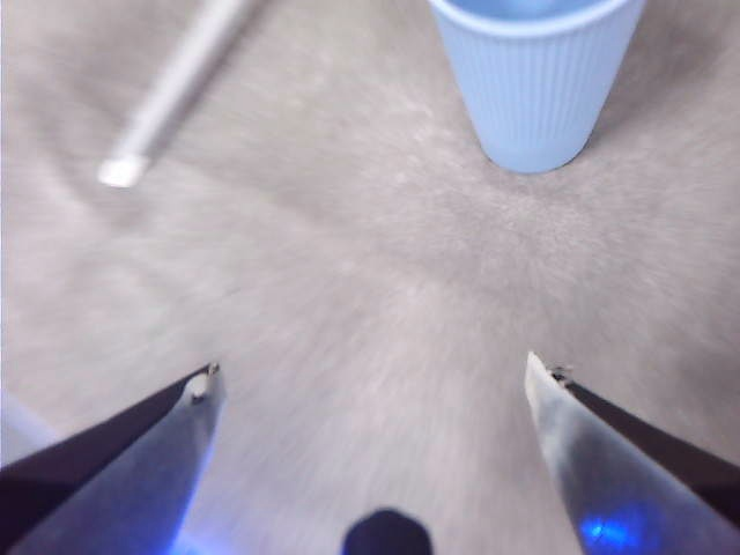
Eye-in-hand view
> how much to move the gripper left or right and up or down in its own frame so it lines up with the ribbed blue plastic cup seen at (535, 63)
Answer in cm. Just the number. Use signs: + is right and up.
5.5, 7.6
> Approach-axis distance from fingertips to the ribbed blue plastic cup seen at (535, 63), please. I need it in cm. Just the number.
8.3
